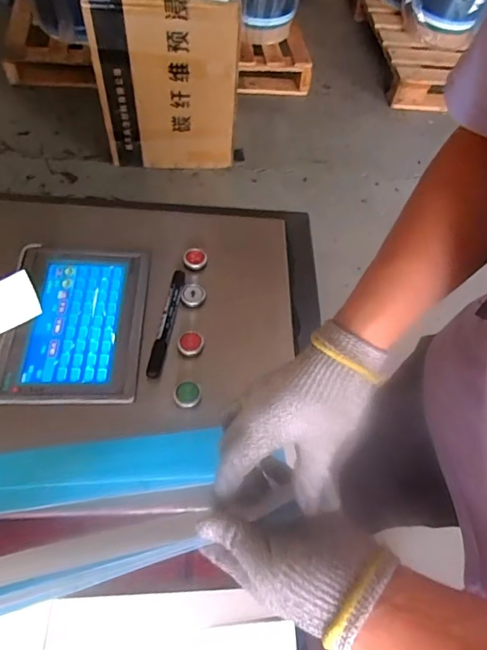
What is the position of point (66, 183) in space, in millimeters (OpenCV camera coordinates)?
(-635, -524, 1718)

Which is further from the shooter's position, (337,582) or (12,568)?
(12,568)

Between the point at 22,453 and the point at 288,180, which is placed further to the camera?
the point at 288,180

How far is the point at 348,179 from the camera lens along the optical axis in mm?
1767

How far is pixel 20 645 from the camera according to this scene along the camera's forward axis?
0.403 m

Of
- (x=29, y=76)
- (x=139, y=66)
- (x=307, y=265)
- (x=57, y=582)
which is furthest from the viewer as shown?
(x=29, y=76)

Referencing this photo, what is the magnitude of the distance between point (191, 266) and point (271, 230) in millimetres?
132

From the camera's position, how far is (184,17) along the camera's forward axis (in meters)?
1.275

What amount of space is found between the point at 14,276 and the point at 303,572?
418 mm

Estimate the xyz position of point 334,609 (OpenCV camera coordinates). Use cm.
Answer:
(5.5, 16.6, 28.3)

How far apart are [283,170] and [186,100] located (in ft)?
1.498

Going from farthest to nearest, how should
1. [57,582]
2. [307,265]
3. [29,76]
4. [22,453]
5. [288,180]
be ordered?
[29,76]
[288,180]
[307,265]
[22,453]
[57,582]

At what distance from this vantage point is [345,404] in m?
0.305

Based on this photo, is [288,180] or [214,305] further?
[288,180]

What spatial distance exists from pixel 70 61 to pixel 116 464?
204.9 cm

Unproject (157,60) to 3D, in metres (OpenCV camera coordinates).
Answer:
(-0.253, -0.805, 1.387)

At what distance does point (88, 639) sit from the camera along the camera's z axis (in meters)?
0.408

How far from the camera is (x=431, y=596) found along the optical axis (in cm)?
28.1

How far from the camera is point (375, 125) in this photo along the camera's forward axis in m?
1.973

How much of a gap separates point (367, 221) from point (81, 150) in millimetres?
1238

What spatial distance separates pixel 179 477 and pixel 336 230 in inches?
52.45

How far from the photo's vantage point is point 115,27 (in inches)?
52.92

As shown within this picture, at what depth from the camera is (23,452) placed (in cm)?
47.0
